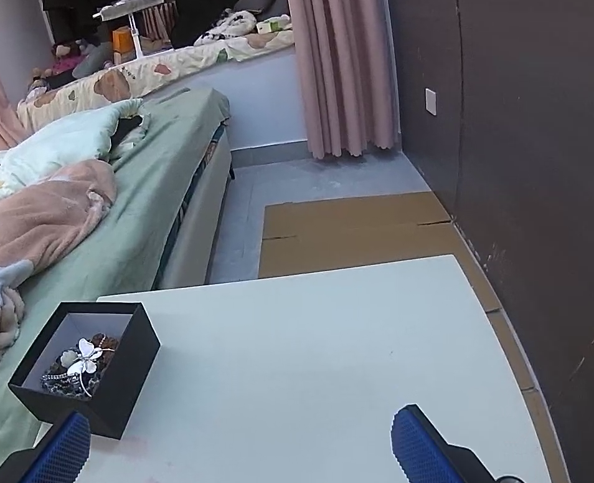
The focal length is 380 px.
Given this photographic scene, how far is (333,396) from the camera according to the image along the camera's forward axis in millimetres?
301

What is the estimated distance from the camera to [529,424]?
241mm

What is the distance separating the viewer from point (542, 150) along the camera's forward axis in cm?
69.1

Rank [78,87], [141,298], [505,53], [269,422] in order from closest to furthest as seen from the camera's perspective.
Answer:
[269,422] → [141,298] → [505,53] → [78,87]

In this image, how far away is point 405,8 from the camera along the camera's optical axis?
4.292ft

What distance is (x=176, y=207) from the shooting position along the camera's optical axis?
2.839ft

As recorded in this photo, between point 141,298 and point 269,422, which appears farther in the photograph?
point 141,298

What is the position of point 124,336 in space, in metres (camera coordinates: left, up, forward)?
(0.150, -0.080, 0.301)

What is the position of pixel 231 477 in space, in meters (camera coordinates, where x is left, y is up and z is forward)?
(0.045, -0.175, 0.245)

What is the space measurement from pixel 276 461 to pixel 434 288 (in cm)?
24.2

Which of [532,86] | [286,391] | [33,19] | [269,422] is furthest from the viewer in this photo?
[33,19]

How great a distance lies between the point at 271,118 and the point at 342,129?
0.35 metres

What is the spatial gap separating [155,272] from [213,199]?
0.59 m

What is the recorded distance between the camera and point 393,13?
1468 mm

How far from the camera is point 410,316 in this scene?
364 millimetres

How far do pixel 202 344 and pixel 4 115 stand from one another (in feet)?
6.78

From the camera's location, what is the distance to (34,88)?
177.5cm

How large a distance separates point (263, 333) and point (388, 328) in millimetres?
124

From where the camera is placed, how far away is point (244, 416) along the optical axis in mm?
291

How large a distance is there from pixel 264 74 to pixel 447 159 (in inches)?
36.31

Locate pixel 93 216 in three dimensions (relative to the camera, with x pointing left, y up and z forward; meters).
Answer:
(0.369, 0.056, 0.632)

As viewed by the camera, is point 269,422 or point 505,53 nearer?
point 269,422

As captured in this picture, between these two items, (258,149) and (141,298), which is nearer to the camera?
(141,298)
